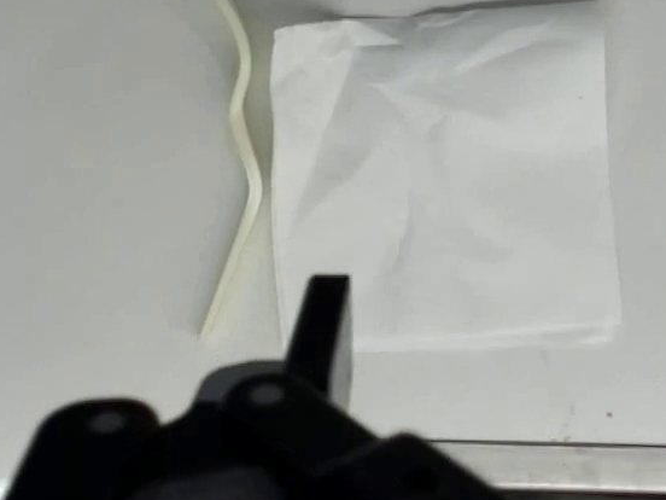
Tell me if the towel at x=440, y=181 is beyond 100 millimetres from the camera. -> Yep.
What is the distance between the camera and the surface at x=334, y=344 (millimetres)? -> 133
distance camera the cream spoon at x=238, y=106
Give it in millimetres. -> 312
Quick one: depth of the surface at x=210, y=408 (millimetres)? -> 119
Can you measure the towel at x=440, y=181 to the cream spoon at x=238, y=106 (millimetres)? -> 76
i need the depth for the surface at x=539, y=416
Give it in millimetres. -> 323
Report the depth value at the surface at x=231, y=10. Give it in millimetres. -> 306
